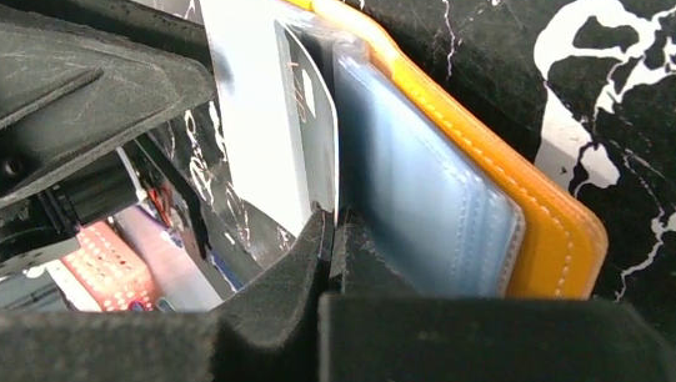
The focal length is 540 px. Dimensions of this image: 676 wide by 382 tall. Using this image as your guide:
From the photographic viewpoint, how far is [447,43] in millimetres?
112

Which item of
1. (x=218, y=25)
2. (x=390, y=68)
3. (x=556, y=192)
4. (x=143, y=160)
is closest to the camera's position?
(x=556, y=192)

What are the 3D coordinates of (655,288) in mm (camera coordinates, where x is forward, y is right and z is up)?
(99, 59, -18)

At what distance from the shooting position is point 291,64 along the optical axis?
0.477 feet

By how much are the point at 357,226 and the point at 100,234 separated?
796 mm

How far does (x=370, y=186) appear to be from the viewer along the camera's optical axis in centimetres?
13.6

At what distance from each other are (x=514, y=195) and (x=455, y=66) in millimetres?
31

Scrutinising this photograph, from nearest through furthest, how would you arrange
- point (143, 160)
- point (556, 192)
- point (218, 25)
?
point (556, 192) → point (218, 25) → point (143, 160)

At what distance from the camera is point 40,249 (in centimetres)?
37.8

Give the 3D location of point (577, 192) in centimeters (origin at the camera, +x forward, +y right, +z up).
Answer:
(10.3, 4.7, 0.0)

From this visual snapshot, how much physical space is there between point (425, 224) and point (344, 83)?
3.8 centimetres

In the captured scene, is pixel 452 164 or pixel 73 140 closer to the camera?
pixel 452 164

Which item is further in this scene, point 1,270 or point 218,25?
point 1,270

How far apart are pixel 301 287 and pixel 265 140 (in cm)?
9.5

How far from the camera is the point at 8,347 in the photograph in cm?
3.3

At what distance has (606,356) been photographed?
0.031 meters

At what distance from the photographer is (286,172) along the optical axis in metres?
0.175

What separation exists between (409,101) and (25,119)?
13.5 centimetres

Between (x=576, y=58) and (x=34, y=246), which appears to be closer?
(x=576, y=58)

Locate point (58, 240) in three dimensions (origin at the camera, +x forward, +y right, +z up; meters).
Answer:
(0.388, -0.194, -0.034)

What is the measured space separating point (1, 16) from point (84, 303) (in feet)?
2.281

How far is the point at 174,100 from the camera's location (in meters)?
0.181

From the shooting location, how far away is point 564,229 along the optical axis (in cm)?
9.8
